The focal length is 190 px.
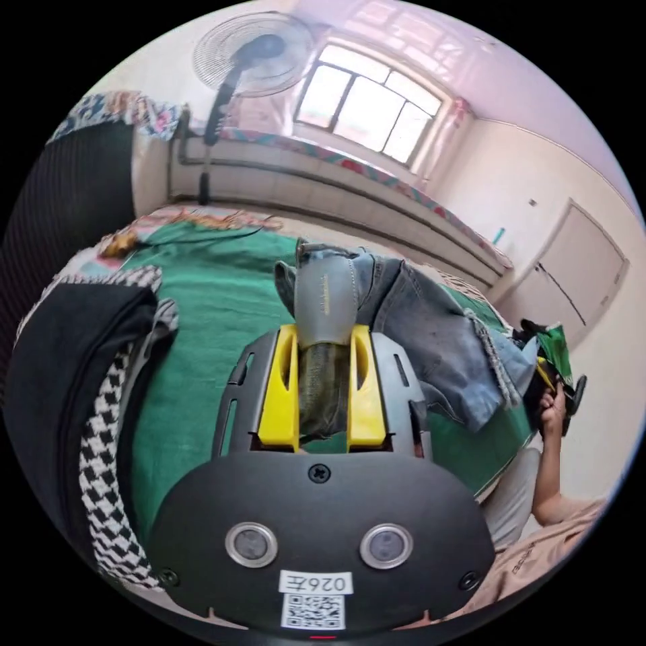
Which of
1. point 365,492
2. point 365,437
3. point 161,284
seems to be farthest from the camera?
point 161,284

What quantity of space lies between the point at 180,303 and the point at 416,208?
5.271 feet

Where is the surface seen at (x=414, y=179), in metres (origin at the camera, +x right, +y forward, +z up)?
(1.598, 2.554, 2.655)

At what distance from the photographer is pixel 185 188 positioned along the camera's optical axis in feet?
2.752

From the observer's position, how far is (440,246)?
1496mm

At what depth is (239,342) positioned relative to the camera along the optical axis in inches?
12.68

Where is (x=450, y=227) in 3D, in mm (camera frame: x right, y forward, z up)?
(1127, 1341, 902)

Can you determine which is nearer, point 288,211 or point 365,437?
point 365,437

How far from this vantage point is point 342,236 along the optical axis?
80.7 centimetres

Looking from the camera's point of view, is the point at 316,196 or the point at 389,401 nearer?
the point at 389,401

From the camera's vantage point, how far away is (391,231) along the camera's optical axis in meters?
1.350

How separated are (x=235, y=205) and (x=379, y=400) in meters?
1.358

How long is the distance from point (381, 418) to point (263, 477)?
4.8 cm

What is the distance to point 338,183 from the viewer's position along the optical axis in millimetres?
1028

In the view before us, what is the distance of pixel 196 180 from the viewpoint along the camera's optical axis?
821mm

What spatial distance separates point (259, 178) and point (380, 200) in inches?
32.94

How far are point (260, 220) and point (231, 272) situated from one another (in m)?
0.351

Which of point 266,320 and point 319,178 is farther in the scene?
point 319,178

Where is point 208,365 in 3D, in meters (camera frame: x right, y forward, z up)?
(-0.192, 0.275, -0.062)

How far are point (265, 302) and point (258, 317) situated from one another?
4.8 cm

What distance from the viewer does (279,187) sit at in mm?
998

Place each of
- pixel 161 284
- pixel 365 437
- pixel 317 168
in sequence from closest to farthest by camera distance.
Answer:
pixel 365 437
pixel 161 284
pixel 317 168

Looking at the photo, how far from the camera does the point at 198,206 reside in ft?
2.089
